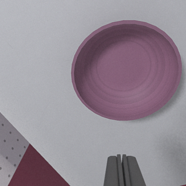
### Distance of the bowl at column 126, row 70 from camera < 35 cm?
Yep

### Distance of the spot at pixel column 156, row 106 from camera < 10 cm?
Nope

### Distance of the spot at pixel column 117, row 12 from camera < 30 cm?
Yep

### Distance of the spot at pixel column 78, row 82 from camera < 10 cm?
Nope

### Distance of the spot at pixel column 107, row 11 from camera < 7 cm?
Nope

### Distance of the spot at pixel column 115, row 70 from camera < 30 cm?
Yep

